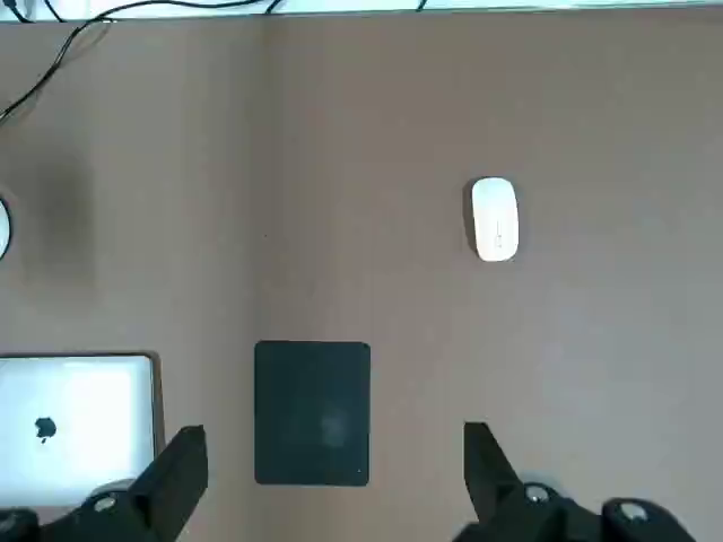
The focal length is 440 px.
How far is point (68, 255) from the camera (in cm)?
61.6
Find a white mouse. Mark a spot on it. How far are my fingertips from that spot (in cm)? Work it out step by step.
Where the fingertips would meet: at (339, 426), depth ≈ 15.6 cm
White mouse: at (493, 192), depth ≈ 58.5 cm
Forward = object depth - fingertip depth = 58.5 - 15.6 = 42.9 cm
Right of the fingertips ≈ 18.3 cm
Down from the fingertips ≈ -16.2 cm
Total distance = sqrt(forward^2 + right^2 + down^2) = sqrt(42.9^2 + 18.3^2 + (-16.2)^2) = 49.4 cm
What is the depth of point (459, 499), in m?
0.62
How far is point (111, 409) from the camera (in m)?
0.62
